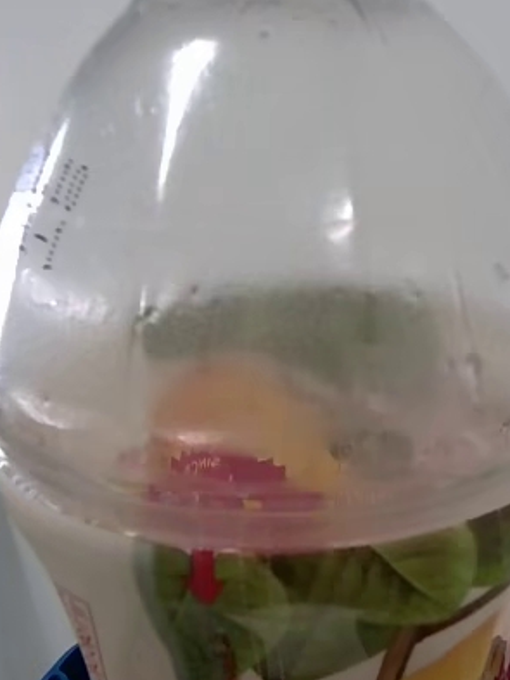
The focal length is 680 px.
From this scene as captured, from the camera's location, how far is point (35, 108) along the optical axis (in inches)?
35.81

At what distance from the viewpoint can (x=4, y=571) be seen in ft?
4.258

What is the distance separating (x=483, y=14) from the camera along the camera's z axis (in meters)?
0.375

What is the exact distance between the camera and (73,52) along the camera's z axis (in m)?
0.806

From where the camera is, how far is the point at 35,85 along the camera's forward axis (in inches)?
35.46

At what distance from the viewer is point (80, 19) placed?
2.559ft

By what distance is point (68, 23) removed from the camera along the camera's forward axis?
2.645ft
